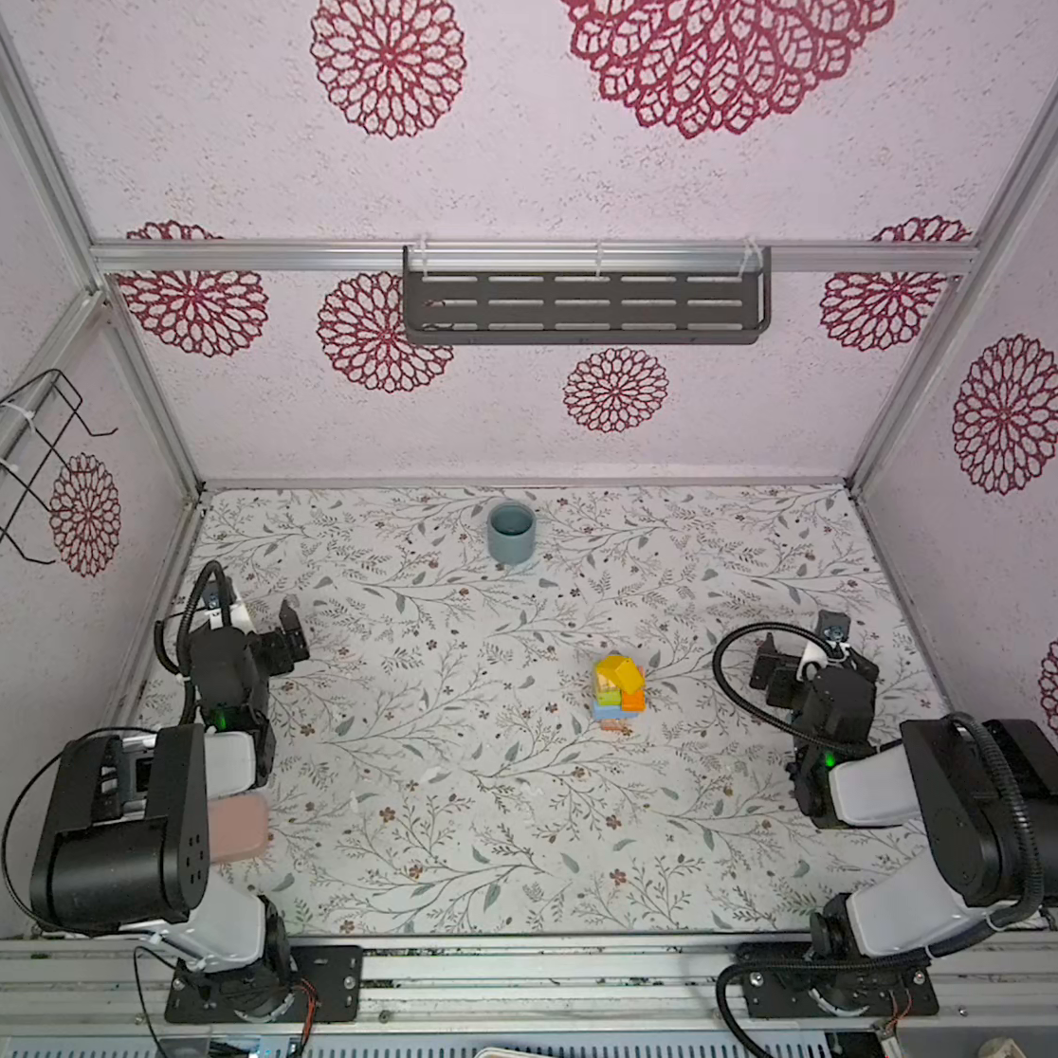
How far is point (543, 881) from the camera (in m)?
0.827
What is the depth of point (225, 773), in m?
0.626
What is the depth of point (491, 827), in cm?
86.4
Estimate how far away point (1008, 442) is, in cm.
93.8
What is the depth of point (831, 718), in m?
0.728
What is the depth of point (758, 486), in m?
1.241
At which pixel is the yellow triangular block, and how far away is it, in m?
(621, 673), 0.883 m
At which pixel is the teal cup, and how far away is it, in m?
(511, 528), 1.116 m
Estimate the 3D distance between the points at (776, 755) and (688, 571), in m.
0.314
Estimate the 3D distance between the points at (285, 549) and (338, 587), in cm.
12.5
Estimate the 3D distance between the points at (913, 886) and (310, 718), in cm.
70.9
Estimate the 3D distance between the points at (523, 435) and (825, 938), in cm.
83.1
